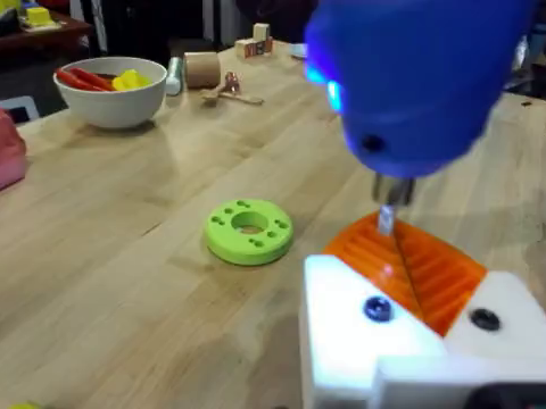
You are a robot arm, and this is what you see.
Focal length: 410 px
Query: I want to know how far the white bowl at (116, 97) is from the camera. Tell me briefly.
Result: It's 550 mm away.
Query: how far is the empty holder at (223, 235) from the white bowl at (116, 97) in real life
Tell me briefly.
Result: Close to 273 mm.
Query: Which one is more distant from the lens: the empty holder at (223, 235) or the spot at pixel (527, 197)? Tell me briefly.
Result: The spot at pixel (527, 197) is the farther one.
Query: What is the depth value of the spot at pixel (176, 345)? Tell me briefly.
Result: 327 mm.
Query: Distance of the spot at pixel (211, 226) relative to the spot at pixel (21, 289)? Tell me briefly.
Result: It comes to 172 mm.
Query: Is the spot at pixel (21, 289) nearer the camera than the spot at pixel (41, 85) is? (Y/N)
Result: Y.
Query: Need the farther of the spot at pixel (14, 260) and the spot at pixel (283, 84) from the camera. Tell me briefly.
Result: the spot at pixel (283, 84)
